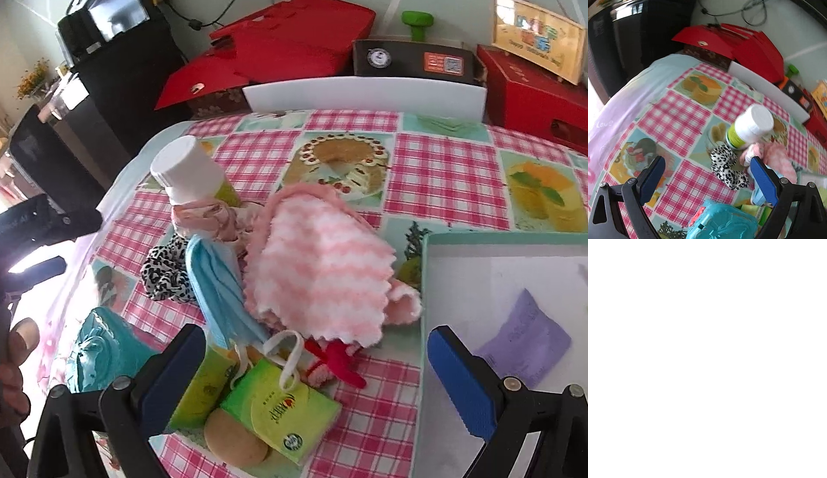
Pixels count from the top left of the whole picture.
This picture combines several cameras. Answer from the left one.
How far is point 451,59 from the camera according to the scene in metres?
0.269

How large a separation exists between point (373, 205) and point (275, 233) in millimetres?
99

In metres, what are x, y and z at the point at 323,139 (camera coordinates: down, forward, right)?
(-0.125, 0.317, 0.035)

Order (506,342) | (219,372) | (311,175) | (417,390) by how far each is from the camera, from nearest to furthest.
(506,342), (417,390), (219,372), (311,175)

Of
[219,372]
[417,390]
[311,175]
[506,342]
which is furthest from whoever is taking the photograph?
[311,175]

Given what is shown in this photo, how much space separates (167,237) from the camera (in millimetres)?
300

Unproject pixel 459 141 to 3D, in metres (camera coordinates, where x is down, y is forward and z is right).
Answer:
(-0.119, 0.256, 0.193)

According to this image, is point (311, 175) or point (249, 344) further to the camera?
point (311, 175)

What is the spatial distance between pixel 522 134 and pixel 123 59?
0.856 m

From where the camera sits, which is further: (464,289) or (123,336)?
(464,289)

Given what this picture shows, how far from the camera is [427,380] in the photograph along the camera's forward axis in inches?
5.63

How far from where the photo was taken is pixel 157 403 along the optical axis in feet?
0.212

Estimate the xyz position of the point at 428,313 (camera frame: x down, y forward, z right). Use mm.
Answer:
(53, 169, 96)

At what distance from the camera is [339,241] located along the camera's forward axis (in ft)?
0.624

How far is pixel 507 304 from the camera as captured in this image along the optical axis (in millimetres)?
150

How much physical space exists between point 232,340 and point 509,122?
47.4 cm

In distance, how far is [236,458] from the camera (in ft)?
0.453

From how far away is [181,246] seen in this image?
242 millimetres

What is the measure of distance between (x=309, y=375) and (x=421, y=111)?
0.378 m

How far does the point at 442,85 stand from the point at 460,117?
0.186 feet

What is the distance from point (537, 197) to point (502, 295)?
13.1 centimetres

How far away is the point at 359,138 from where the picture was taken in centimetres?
29.9

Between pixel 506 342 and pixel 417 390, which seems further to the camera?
pixel 417 390
